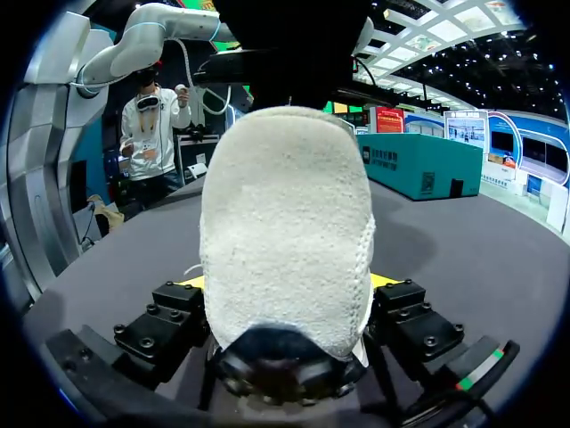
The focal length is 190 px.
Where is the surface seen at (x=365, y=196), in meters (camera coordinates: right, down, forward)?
(0.025, -0.003, 0.059)

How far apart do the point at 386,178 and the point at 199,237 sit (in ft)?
1.46

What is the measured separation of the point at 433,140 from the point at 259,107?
1.225 ft

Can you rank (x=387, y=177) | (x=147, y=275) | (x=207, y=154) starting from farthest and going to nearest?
1. (x=207, y=154)
2. (x=387, y=177)
3. (x=147, y=275)

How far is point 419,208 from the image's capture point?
0.30 meters

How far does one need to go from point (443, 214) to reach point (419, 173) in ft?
0.33

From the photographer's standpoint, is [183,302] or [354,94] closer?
[183,302]

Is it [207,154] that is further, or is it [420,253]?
[207,154]

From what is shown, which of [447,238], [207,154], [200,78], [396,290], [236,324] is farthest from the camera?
[207,154]

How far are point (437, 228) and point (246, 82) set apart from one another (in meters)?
0.30

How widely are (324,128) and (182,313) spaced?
0.09 meters

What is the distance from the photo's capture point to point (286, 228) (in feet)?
0.18

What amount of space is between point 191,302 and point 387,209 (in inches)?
12.71

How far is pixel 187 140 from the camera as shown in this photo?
72.01 inches

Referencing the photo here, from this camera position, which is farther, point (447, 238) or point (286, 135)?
point (447, 238)

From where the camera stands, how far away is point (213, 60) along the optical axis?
0.281 feet

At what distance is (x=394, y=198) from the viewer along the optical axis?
0.36m

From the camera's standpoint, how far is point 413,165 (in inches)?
12.84

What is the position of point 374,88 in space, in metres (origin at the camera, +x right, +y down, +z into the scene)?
(0.055, -0.074, 0.095)

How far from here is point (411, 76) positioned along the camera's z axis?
15.914ft

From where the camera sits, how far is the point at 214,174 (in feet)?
0.20

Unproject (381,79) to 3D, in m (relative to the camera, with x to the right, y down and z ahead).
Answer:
(3.736, -5.043, 5.713)

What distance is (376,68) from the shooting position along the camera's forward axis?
535.9cm
